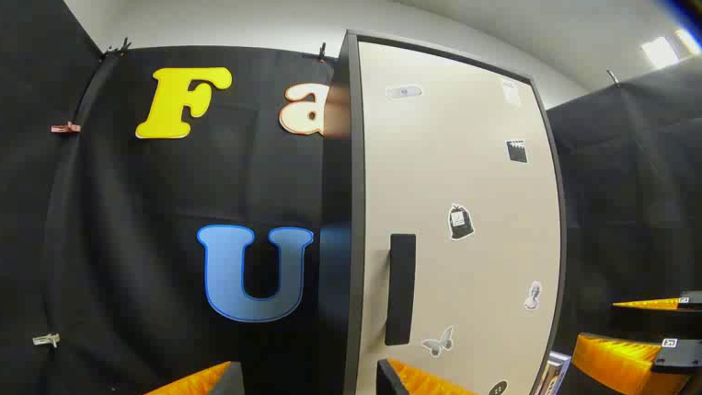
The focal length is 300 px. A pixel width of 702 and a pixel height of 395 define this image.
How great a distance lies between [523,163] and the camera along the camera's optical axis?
428 mm

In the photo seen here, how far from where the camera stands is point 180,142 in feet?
2.533

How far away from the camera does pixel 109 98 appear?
710 millimetres

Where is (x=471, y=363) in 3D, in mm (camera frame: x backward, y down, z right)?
(-341, 264, 188)

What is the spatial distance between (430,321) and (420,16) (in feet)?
5.833

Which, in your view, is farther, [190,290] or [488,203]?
[190,290]

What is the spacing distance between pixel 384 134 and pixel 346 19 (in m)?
1.213

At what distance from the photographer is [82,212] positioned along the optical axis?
600mm

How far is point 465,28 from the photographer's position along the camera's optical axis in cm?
146.0

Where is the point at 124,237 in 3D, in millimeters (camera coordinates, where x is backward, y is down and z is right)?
(-640, 113, -630)

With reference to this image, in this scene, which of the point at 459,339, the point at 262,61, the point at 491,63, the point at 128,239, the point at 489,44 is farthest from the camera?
the point at 489,44

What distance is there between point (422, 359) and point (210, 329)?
2.039 feet

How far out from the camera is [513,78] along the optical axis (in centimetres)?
47.2

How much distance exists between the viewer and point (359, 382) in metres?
0.308

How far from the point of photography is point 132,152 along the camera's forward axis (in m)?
0.706

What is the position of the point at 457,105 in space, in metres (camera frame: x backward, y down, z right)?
(-0.424, -0.165, 0.171)

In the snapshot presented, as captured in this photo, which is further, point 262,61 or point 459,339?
point 262,61

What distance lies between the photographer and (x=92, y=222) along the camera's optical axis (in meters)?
0.608

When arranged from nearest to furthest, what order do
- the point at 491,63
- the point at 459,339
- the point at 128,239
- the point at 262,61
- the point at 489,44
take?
the point at 459,339
the point at 491,63
the point at 128,239
the point at 262,61
the point at 489,44

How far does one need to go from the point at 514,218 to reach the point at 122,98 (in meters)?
1.148

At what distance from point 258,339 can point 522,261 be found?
70.6cm

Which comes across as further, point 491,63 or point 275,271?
point 275,271

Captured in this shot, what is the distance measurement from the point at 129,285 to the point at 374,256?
28.32 inches
